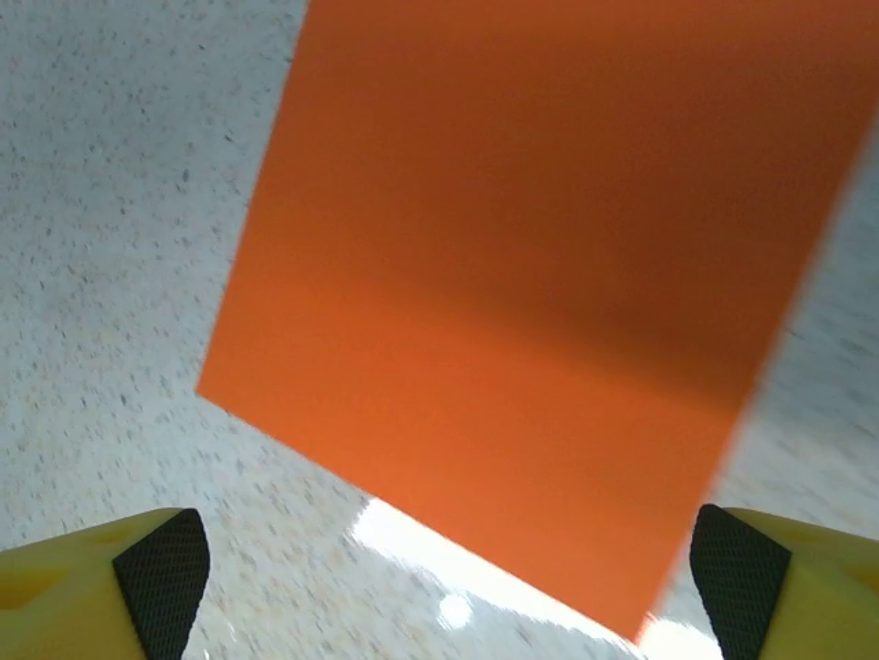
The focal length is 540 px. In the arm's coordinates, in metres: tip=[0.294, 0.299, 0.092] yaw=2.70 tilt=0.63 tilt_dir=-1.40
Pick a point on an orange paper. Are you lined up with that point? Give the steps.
Orange paper: at (536, 220)
Going straight down, the gripper lands at: (549, 454)
Error right in the picture: about -0.002 m
Error up in the picture: about 0.073 m
Picture right, in the arm's axes = (cos(yaw), sin(yaw)) = (cos(2.70), sin(2.70)) = (-0.904, 0.427)
Picture up, in the arm's axes = (-sin(yaw), cos(yaw)) = (-0.427, -0.904)
Move = error right * picture right + error up * picture up = -0.002 * (-0.904, 0.427) + 0.073 * (-0.427, -0.904) = (-0.029, -0.067) m
New position = tip + move = (0.294, 0.299) + (-0.029, -0.067) = (0.265, 0.232) m
Length of the move = sqrt((-0.029)^2 + (-0.067)^2) = 0.073 m
Lined up (within 0.02 m)? 0.073 >= 0.02, so no
